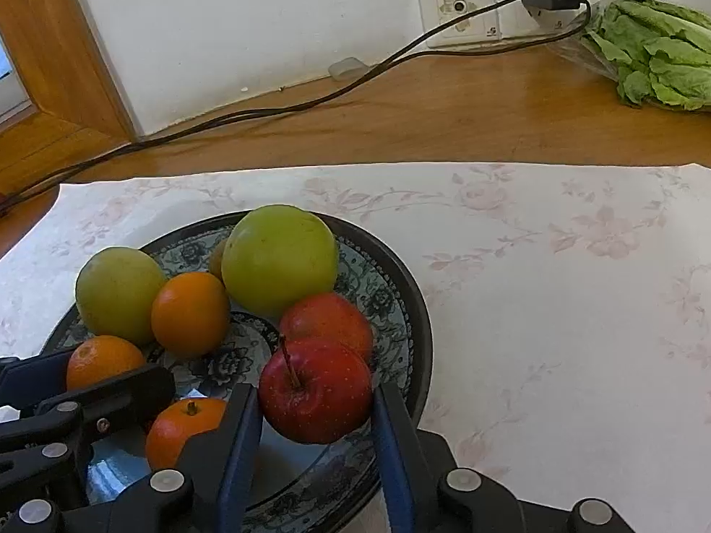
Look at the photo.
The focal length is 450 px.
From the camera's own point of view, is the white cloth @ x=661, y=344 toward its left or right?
Right
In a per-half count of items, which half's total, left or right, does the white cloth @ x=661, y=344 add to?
Right
